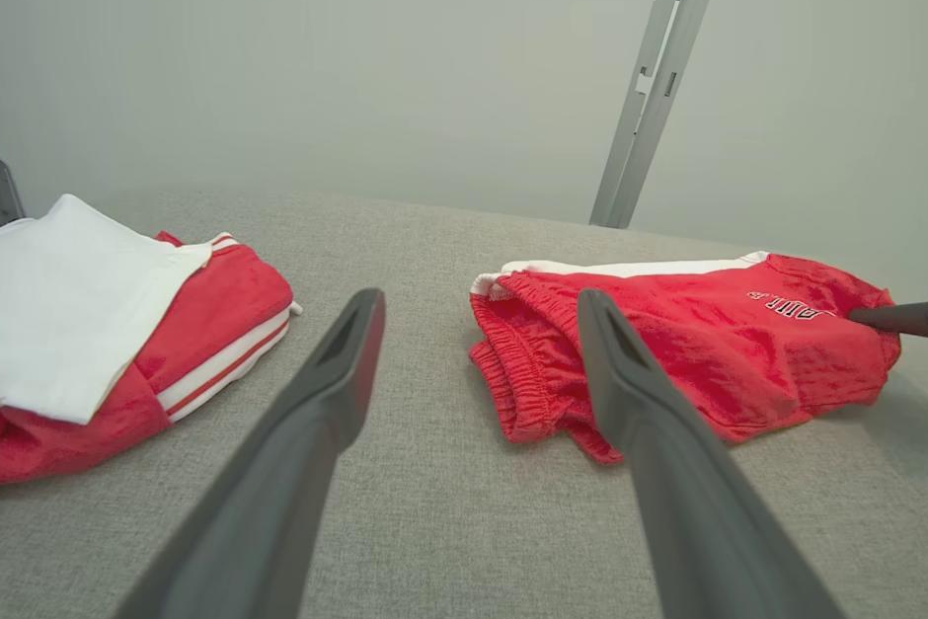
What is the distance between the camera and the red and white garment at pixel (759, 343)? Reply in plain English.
Close to 0.287 meters.
